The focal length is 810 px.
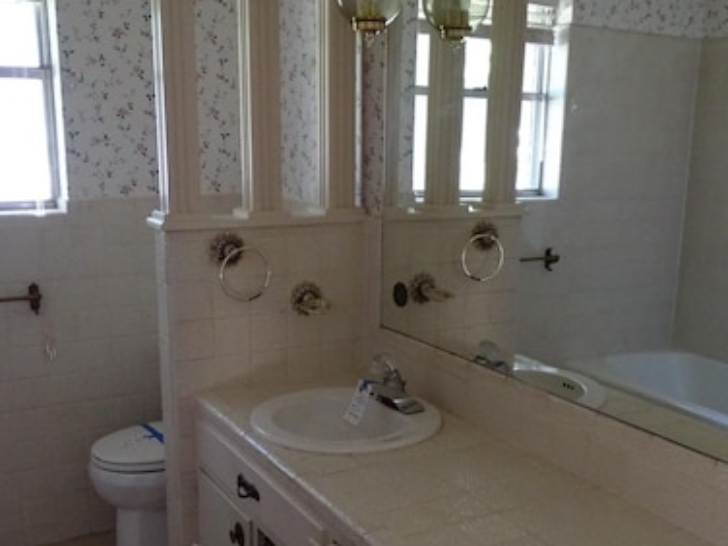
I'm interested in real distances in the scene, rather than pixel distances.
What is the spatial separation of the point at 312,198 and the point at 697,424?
5.00ft

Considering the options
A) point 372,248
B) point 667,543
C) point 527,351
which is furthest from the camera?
point 372,248

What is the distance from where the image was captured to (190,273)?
217 cm

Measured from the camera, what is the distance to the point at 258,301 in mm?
2266

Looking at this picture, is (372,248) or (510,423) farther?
(372,248)

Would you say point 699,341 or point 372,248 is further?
point 372,248

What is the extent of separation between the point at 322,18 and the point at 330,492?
4.44ft

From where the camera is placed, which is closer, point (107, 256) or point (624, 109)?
point (624, 109)

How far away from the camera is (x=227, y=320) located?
224 centimetres

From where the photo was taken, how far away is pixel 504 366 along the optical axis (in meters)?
1.88

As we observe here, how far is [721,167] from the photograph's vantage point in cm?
155

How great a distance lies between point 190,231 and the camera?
2.15 meters

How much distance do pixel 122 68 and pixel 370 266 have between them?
3.88 feet

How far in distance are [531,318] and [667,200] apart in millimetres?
418

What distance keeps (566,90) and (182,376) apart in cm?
124

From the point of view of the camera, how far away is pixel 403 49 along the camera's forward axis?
7.48 feet

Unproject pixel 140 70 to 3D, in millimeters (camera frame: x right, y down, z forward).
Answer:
(-770, -696, 2880)

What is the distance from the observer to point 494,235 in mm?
2017

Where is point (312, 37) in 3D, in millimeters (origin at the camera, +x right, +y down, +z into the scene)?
(-158, -734, 2593)

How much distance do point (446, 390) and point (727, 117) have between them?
0.92 metres

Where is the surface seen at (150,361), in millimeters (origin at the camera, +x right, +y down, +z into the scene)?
(-801, 334, 3065)

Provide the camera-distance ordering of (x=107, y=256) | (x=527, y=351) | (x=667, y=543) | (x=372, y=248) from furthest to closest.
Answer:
(x=107, y=256), (x=372, y=248), (x=527, y=351), (x=667, y=543)

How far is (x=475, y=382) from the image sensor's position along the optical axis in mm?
1927
